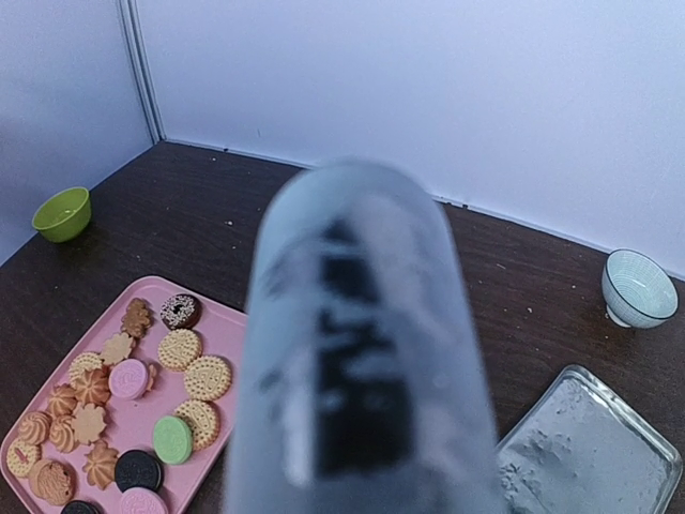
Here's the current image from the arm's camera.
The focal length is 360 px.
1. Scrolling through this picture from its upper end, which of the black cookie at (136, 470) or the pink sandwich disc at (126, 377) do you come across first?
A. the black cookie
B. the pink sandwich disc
B
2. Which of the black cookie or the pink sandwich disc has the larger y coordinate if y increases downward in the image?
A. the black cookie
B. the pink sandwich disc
A
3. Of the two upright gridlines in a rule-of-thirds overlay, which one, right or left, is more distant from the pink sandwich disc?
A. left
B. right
B
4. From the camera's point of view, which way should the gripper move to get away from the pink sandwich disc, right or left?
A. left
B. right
B
